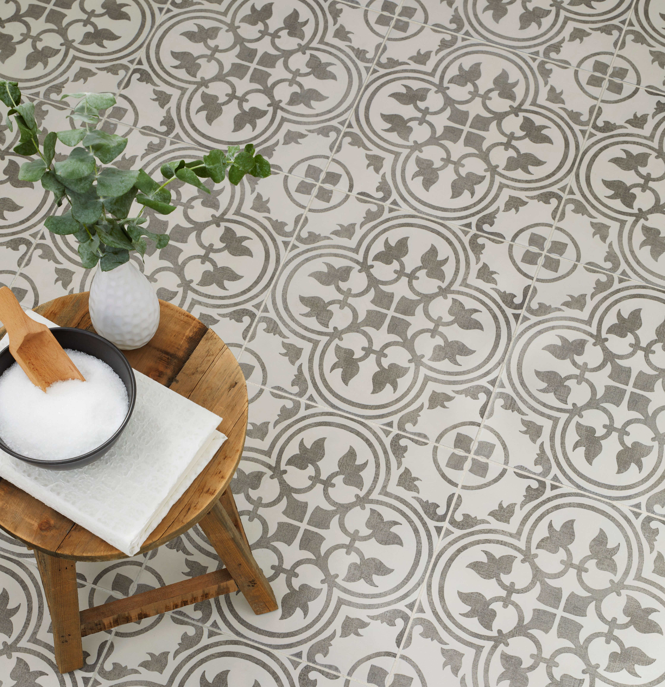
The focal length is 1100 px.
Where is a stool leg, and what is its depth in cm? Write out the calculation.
Position in the image: (62, 609)
Opposite edges: (53, 556), (73, 670)
Size in the image = sqrt((73 - 53)**2 + (670 - 556)**2) = 116 px
Physical size ~ 16.4 cm
Distance = focal length * physical size / size in the image = 1100 * 16.4 / 116 = 155.5 cm
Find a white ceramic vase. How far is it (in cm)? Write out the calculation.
Position in the image: (124, 306)
Opposite edges: (112, 269), (137, 348)
Size in the image = sqrt((137 - 112)**2 + (348 - 269)**2) = 83 px
Physical size ~ 10.5 cm
Distance = focal length * physical size / size in the image = 1100 * 10.5 / 83 = 139.2 cm
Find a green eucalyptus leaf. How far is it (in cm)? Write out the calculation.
Position in the image: (105, 145)
Opposite edges: (83, 139), (123, 150)
Size in the image = sqrt((123 - 83)**2 + (150 - 139)**2) = 41 px
Physical size ~ 4.7 cm
Distance = focal length * physical size / size in the image = 1100 * 4.7 / 41 = 126.1 cm
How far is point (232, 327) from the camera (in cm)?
195.1
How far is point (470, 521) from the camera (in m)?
1.83
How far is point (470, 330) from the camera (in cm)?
196.7
